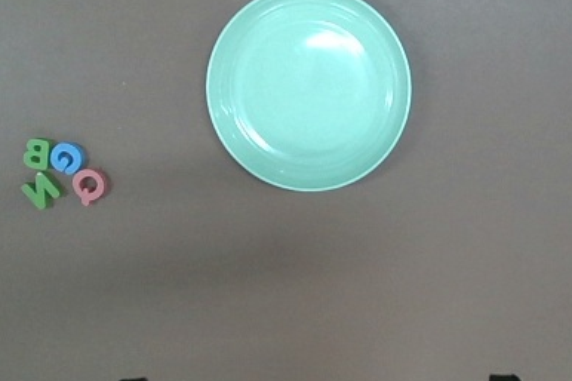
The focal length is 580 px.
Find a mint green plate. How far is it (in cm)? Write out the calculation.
Position in the image: (310, 71)
Edges: (206, 88), (411, 88)
Size in the image = 411 - 206 = 205 px
Real size ~ 19.8 cm
Distance = focal length * real size / size in the image = 580 * 19.8 / 205 = 56.0 cm
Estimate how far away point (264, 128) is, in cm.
58.2
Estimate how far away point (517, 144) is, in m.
0.592
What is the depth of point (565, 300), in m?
0.626
